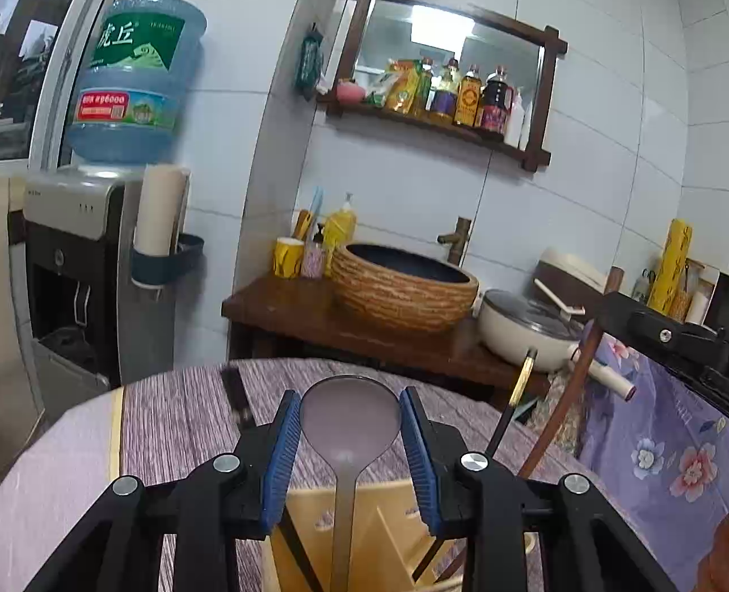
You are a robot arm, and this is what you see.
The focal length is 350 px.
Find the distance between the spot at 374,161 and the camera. approx. 106.5 cm
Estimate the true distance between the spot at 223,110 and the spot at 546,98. approx. 99.2 cm
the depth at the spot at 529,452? approx. 46.1 cm
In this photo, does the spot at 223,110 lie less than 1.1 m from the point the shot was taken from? yes
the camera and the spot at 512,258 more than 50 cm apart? yes
